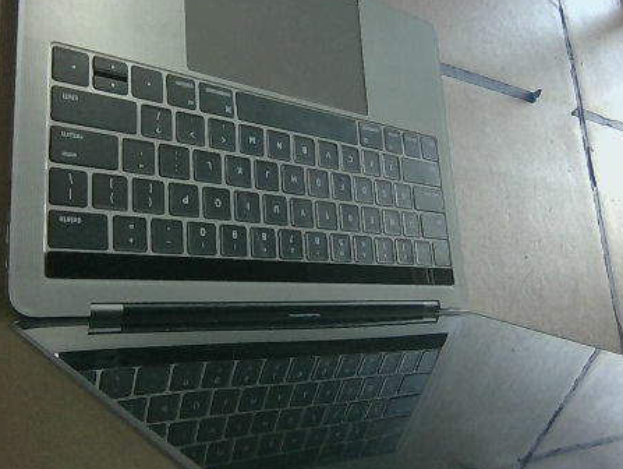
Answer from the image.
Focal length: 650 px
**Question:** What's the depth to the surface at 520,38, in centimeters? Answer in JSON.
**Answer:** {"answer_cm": 59.8}

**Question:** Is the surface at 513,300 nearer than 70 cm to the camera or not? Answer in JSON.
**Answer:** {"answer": true}

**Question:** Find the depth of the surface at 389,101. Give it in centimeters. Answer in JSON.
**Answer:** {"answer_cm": 43.7}

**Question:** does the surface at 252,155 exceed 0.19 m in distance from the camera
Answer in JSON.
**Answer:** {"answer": true}

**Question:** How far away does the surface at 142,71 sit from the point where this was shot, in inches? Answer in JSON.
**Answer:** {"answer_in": 12.3}

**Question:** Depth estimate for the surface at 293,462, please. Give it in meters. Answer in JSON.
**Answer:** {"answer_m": 0.156}

